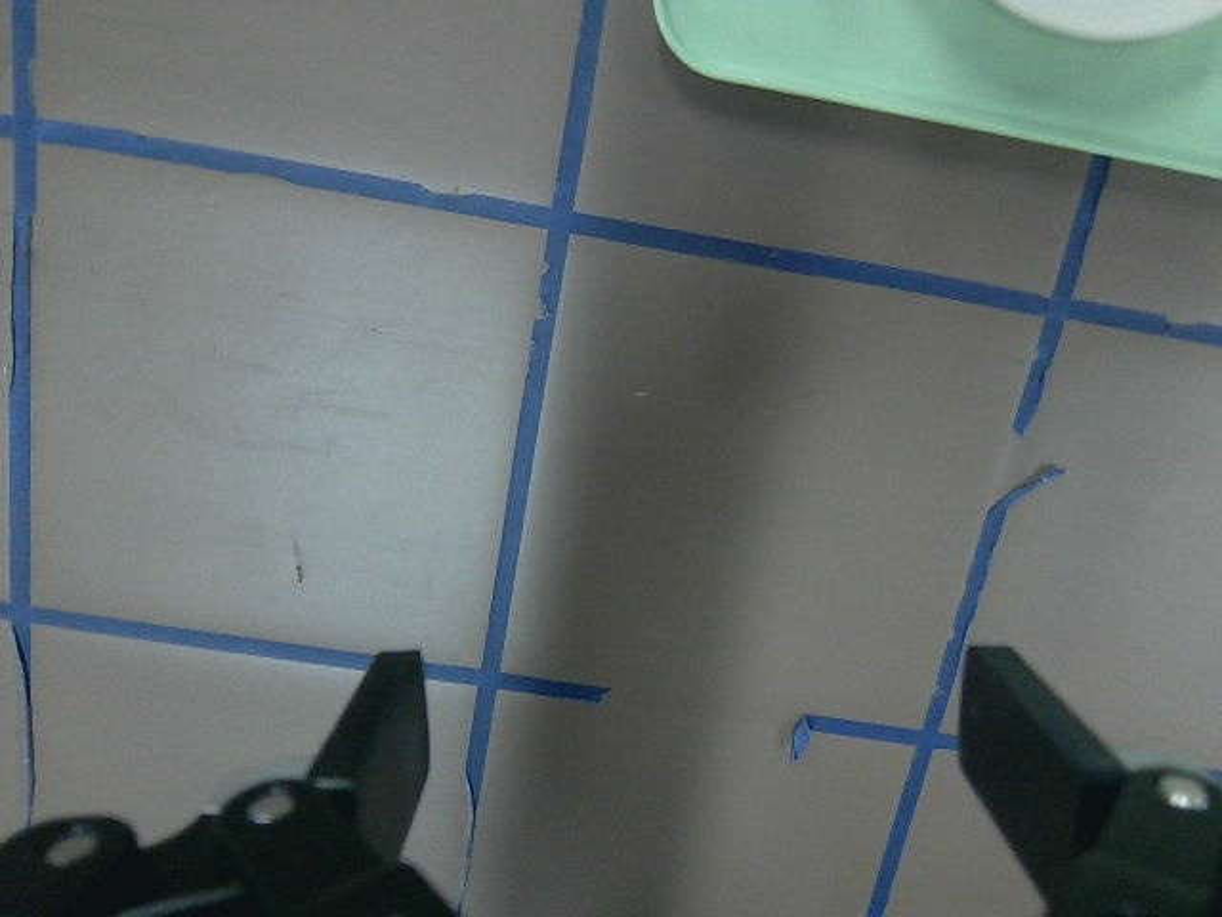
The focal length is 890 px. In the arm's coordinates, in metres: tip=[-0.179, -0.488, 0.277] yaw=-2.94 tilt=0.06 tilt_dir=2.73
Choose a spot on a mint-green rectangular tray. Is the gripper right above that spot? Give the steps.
Mint-green rectangular tray: at (951, 62)
Going straight down, the gripper lands at: (635, 399)
Gap right in the picture ≈ 0.139 m
Gap up in the picture ≈ 0.147 m
Picture right, in the arm's axes = (cos(yaw), sin(yaw)) = (cos(-2.94), sin(-2.94)) = (-0.980, -0.200)
Picture up, in the arm's axes = (-sin(yaw), cos(yaw)) = (0.200, -0.980)
Move = gap right × picture right + gap up × picture up = 0.139 × (-0.980, -0.200) + 0.147 × (0.200, -0.980) = (-0.107, -0.172) m
Goal = tip + move = (-0.179, -0.488) + (-0.107, -0.172) = (-0.286, -0.660) m
Length of the move = √((-0.107)² + (-0.172)²) = 0.203 m
Lined up (within 0.02 m)? 0.203 ≥ 0.02, so no
